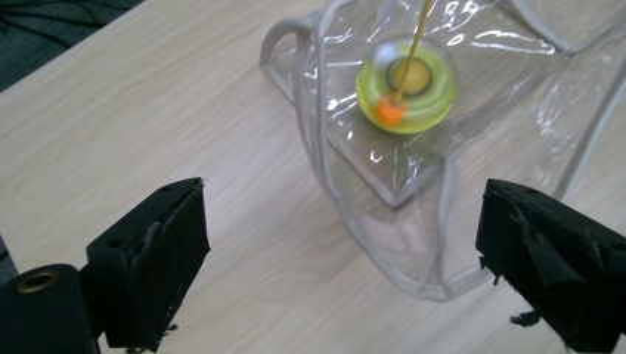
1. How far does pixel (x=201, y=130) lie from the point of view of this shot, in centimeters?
approx. 33.2 centimeters
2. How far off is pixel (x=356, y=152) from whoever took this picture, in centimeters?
approx. 31.6 centimeters
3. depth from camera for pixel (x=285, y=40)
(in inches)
approx. 13.6 inches
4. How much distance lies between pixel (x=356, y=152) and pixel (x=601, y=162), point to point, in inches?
approx. 9.1 inches
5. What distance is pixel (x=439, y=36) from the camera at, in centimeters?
approx. 33.8 centimeters
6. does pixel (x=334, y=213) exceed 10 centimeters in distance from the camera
yes
